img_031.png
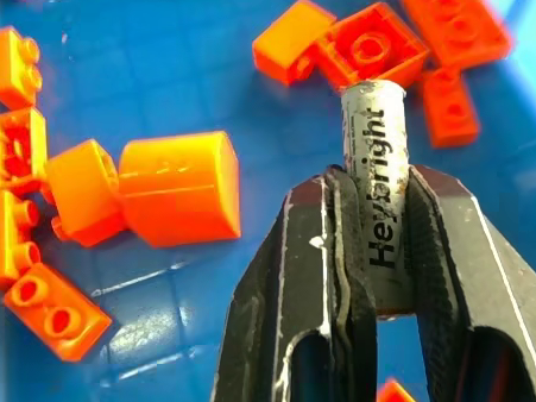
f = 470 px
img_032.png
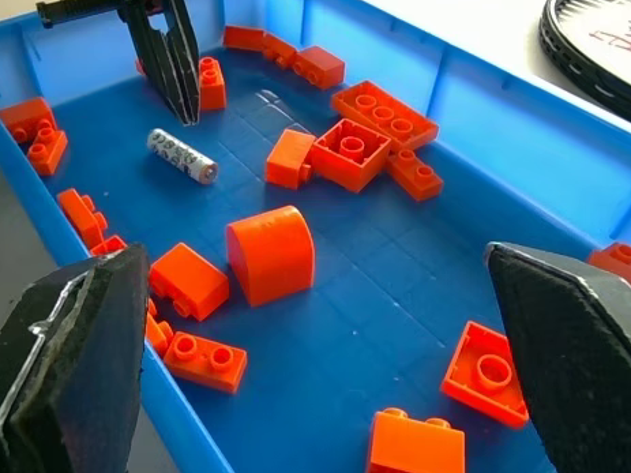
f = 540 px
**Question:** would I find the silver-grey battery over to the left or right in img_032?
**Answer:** left

